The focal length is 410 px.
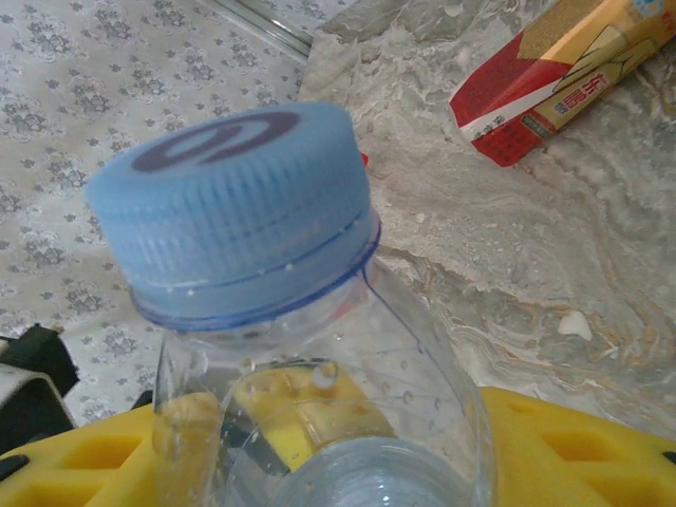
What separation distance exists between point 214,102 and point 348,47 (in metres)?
0.243

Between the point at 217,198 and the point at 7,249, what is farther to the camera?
the point at 7,249

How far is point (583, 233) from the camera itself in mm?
283

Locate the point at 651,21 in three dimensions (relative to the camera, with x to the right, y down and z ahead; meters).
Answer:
(0.181, -0.135, 0.238)

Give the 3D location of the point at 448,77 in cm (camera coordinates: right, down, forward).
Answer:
(11.3, -18.4, 42.7)

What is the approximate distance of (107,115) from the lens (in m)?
0.605

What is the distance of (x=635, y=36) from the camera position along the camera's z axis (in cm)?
24.5

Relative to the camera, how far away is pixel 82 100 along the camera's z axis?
58.6 cm

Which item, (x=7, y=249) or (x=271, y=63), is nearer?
(x=7, y=249)

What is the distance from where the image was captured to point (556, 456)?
61 mm

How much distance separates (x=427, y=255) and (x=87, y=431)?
34.8 cm

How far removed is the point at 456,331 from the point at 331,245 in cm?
29.9

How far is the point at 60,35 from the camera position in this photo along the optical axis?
0.563 m

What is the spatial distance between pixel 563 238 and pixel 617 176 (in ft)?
0.170

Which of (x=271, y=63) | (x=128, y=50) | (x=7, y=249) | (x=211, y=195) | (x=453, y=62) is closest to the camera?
(x=211, y=195)

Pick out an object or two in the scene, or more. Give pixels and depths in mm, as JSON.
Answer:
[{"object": "blue cap", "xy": [238, 211], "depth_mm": 63}, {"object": "red-labelled bottle", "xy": [560, 85], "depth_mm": 268}]

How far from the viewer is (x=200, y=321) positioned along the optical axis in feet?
0.225

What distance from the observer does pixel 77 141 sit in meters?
0.586
